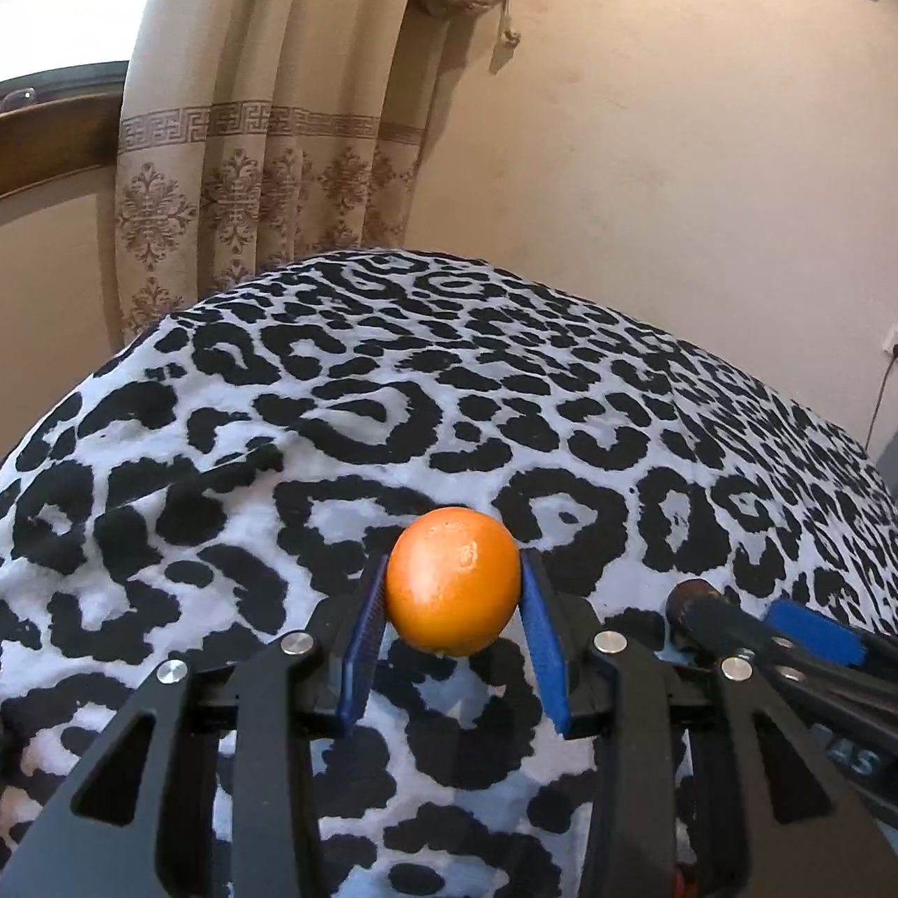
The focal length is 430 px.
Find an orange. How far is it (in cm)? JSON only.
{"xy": [451, 584], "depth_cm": 10.0}
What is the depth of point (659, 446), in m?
0.260
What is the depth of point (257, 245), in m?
0.554
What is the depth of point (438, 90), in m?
0.861
